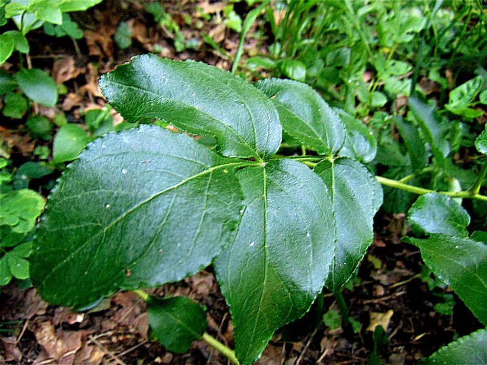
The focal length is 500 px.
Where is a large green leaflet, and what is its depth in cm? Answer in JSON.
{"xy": [134, 216], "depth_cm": 15.3}
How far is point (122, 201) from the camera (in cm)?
15.4
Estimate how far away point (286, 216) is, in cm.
16.9
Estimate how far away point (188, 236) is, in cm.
15.4
